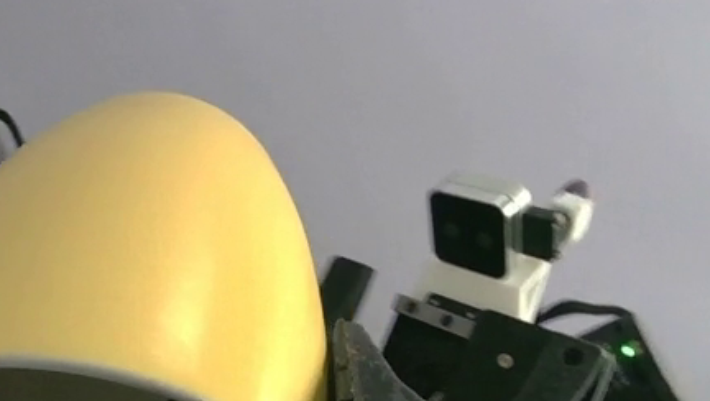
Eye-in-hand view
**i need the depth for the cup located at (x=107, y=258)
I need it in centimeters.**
9.3 cm

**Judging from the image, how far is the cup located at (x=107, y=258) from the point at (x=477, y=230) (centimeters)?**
25.1 cm

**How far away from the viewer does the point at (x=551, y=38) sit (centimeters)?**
78.2 cm

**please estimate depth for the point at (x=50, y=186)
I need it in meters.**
0.107 m

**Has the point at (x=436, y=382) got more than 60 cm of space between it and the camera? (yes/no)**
no

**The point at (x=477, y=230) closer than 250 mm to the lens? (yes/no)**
no

